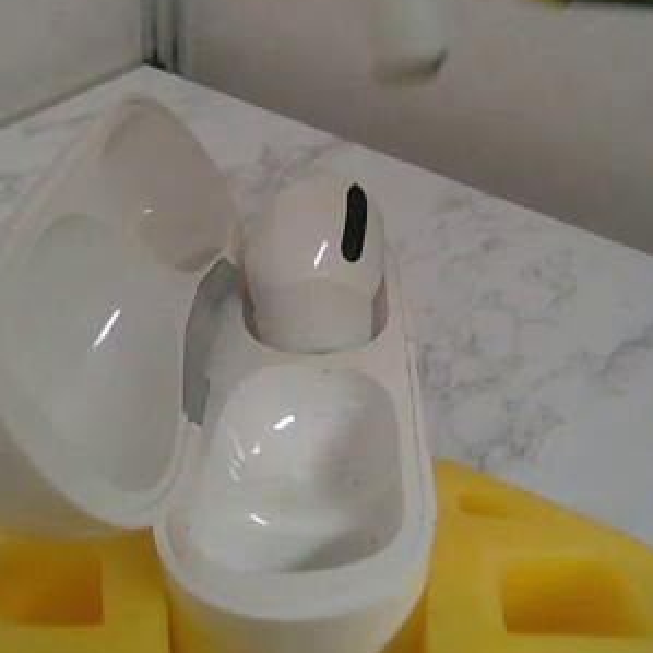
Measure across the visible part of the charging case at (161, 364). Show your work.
Real size ≈ 4.4 cm
Opposite edges: (11, 217), (416, 615)
Size in pixels = √((416 − 11)² + (615 − 217)²) = 568 px
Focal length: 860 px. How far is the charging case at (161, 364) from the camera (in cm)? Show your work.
Distance from the camera = focal length × real size ÷ size in pixels = 860 × 4.4 ÷ 568 = 6.7 cm
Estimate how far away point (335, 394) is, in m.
0.074
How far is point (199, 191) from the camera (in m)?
0.095
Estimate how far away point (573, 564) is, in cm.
7.1
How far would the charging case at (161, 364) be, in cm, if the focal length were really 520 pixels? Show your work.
Distance from the camera = focal length × real size ÷ size in pixels = 520 × 4.4 ÷ 568 = 4.0 cm
